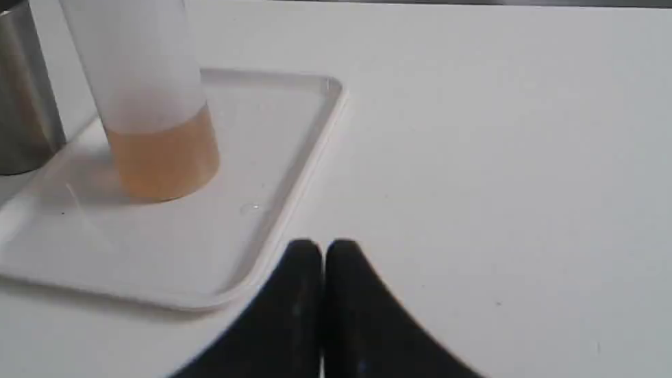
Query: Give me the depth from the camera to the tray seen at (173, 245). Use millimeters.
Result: About 380 millimeters
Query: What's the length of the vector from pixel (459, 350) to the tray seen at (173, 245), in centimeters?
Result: About 18.1 centimeters
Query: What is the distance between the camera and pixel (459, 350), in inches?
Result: About 12.3 inches
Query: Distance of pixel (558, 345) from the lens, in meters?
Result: About 0.314 meters
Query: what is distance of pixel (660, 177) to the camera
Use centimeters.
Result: About 41.6 centimeters
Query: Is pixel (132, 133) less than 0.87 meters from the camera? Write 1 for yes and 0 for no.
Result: 1
